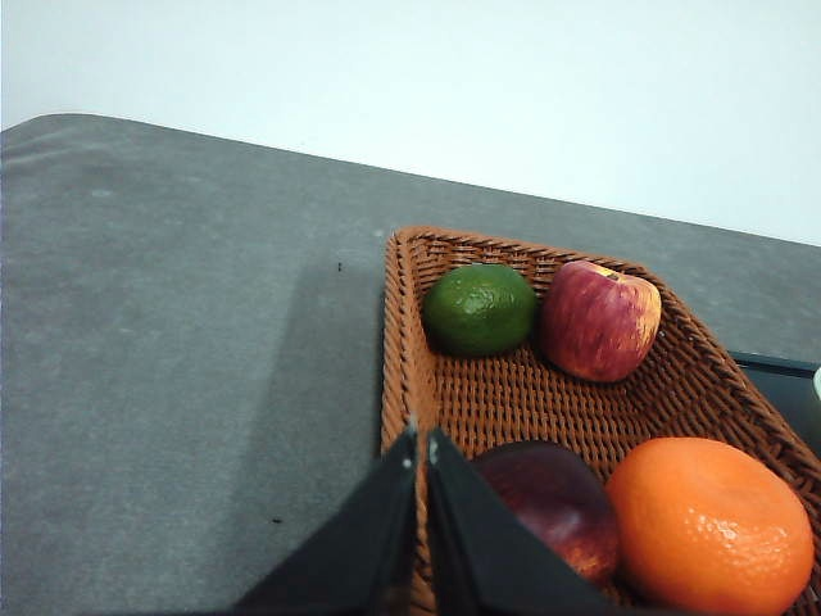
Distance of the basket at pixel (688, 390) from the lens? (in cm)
About 34 cm from the camera.
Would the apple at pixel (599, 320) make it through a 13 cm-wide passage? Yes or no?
Yes.
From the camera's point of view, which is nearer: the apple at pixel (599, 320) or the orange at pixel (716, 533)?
It's the orange.
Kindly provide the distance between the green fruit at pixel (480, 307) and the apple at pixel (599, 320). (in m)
0.07 m or so.
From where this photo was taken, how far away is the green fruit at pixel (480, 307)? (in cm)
About 34 cm from the camera.
